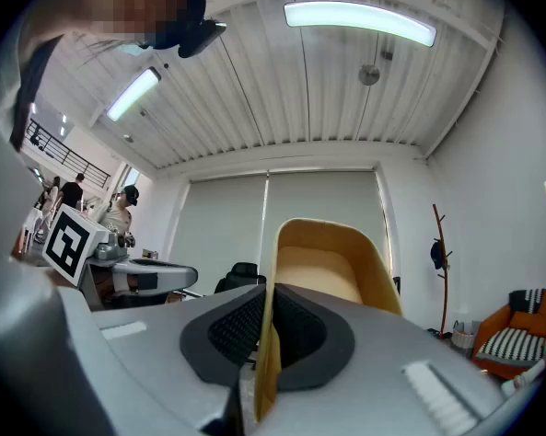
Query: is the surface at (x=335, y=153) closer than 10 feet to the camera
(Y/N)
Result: Y
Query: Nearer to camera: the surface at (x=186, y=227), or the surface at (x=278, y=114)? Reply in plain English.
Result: Depth-wise, of the surface at (x=186, y=227) and the surface at (x=278, y=114), the nearer is the surface at (x=278, y=114).
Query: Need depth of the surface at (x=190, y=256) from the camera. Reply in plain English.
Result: The estimated depth of the surface at (x=190, y=256) from the camera is 6.8 feet.
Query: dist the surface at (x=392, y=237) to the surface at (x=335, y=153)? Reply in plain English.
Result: A straight line from the surface at (x=392, y=237) to the surface at (x=335, y=153) would be 4.6 feet long.
